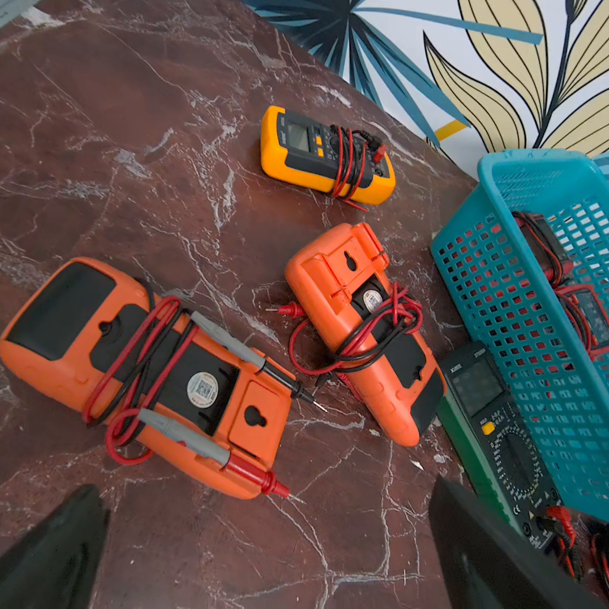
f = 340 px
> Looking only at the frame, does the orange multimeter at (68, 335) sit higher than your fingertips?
Yes
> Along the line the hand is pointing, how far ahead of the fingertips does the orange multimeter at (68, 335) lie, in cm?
~9.6 cm
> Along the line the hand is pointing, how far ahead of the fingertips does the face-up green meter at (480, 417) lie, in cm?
~17.3 cm
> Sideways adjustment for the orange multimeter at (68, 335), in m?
Left 0.109 m
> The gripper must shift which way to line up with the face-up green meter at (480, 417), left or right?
Right
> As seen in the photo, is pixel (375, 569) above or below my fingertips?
Below
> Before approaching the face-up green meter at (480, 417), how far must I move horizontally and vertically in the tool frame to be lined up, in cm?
Right 19.5 cm and down 14.2 cm
